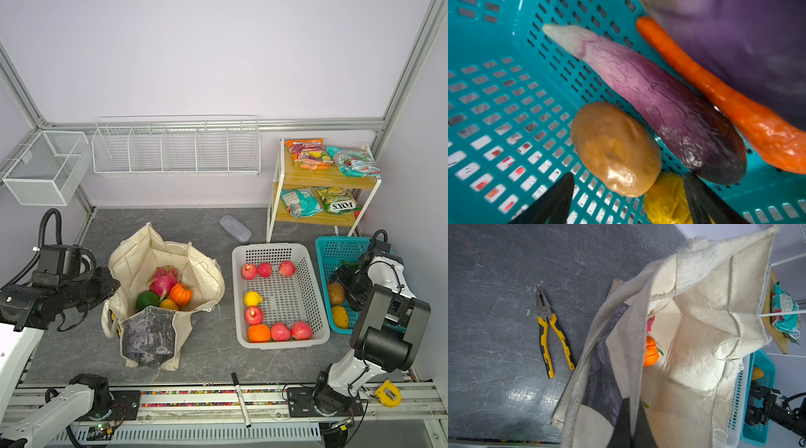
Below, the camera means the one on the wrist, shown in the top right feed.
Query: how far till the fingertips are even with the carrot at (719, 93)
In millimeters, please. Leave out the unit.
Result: 8
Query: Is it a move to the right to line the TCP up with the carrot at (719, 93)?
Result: yes
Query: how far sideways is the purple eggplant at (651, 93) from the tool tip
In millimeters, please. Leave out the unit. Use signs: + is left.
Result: -15
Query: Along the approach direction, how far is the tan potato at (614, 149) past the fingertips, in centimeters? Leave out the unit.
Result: 0.7
